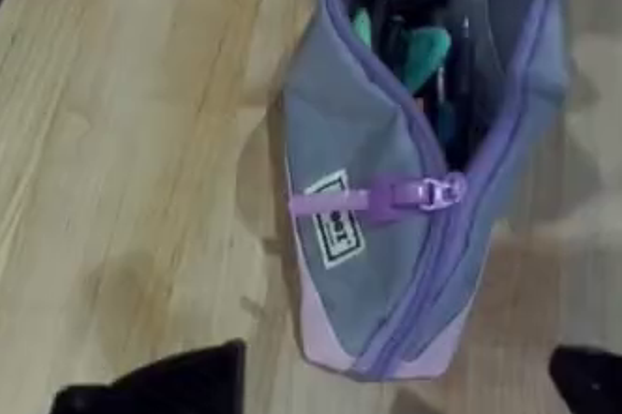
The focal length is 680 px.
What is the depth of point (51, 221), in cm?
33.4
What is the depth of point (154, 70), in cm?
36.6
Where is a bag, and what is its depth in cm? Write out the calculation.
Pixel: (373, 244)
Opposite edges: (283, 171), (519, 171)
Size in pixels = 519 - 283 = 236 px
Real size ≈ 10.2 cm
Distance = focal length · real size / size in pixels = 680 · 10.2 / 236 = 29.4 cm
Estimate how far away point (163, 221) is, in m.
0.341
